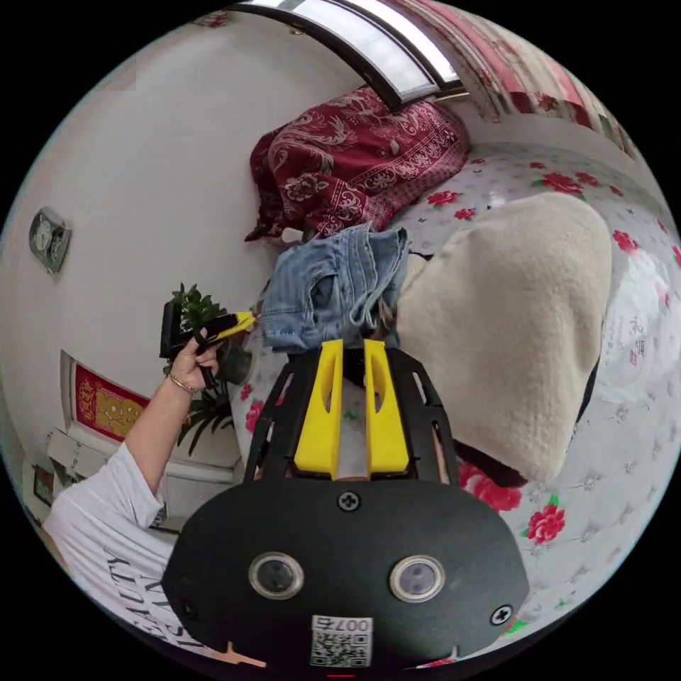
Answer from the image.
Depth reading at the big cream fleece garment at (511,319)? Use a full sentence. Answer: The big cream fleece garment at (511,319) has a depth from the camera of 5 inches.
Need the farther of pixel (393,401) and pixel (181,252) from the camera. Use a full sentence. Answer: Ranking pixel (393,401) and pixel (181,252) by depth, the farther comes out as pixel (181,252).
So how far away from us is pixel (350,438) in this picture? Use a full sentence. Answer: The distance between the lens and pixel (350,438) is 16 inches.
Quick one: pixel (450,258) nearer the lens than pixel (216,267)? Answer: Yep.
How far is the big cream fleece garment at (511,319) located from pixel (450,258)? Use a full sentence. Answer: The big cream fleece garment at (511,319) and pixel (450,258) are 5 inches apart.
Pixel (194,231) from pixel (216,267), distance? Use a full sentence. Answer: Taking depth into account, pixel (194,231) and pixel (216,267) are 8 inches apart.
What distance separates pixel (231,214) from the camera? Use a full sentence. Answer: In this image, the depth of pixel (231,214) is roughly 28 inches.
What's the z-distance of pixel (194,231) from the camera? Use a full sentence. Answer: From the lens, pixel (194,231) is about 25 inches away.
